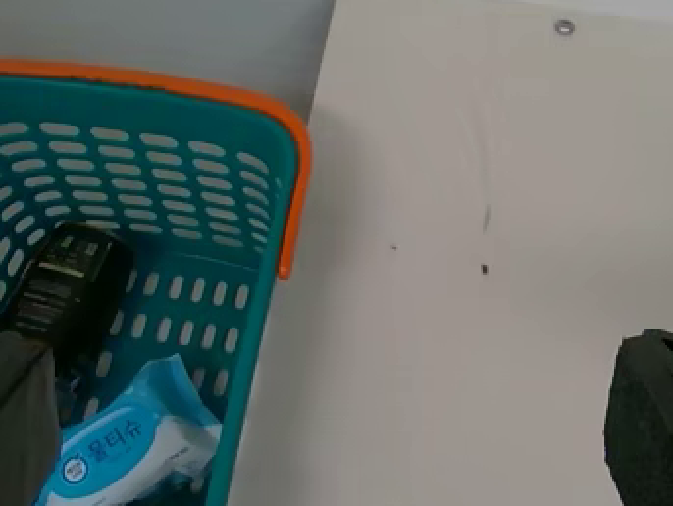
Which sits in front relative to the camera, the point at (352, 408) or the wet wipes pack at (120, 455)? The point at (352, 408)
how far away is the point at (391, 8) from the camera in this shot 57.4 cm
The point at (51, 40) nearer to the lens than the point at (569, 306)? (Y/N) N
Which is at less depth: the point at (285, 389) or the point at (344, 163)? The point at (285, 389)
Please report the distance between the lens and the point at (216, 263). 63.9 cm
